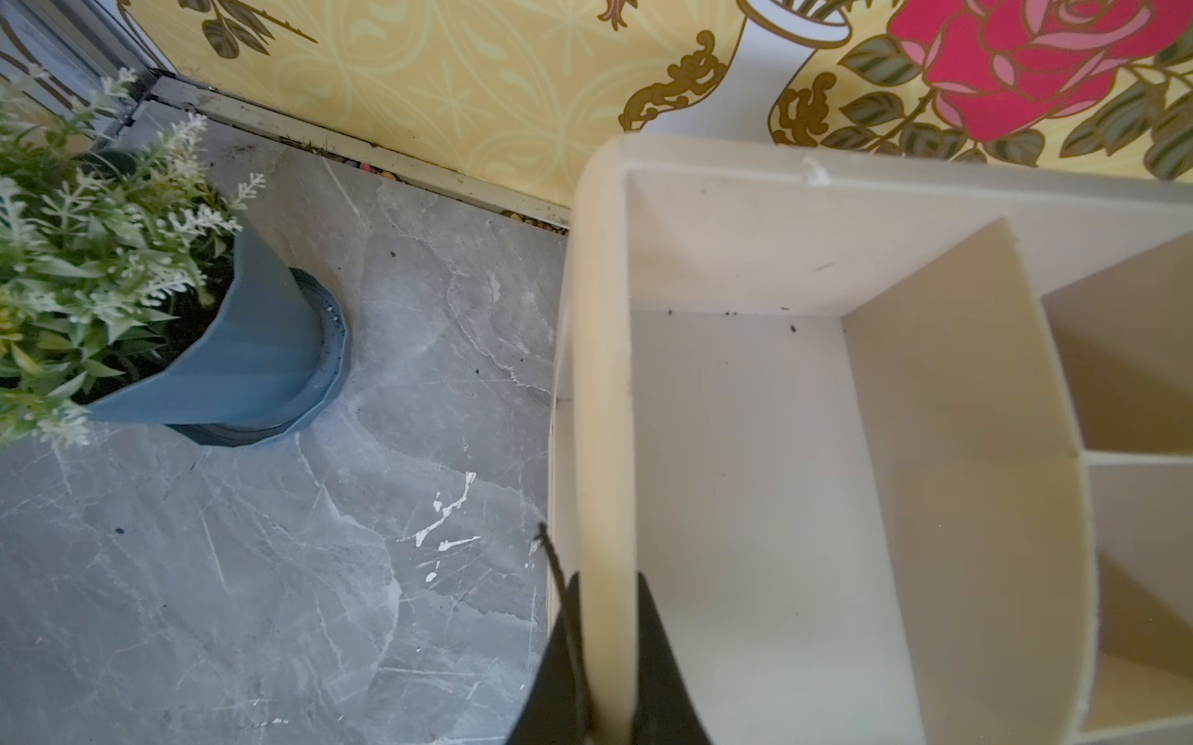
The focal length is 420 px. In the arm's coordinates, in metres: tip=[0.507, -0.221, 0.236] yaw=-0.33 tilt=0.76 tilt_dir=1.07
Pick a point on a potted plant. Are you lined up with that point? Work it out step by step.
Potted plant: pixel (159, 321)
Going straight down, the gripper lands at: (600, 597)
Offset right in the image ≈ -0.185 m
Offset up in the image ≈ 0.091 m
Image right, in the arm's axes = (cos(yaw), sin(yaw)) = (cos(-0.33), sin(-0.33)) = (0.946, -0.324)
Image up, in the arm's axes = (-sin(yaw), cos(yaw)) = (0.324, 0.946)
Move = offset right · image right + offset up · image up = -0.185 · (0.946, -0.324) + 0.091 · (0.324, 0.946) = (-0.146, 0.146) m
New position = tip + move = (0.507, -0.221) + (-0.146, 0.146) = (0.361, -0.075) m
Distance to move = √((-0.146)² + 0.146²) = 0.206 m
Lined up (within 0.02 m)? 0.206 ≥ 0.02, so no
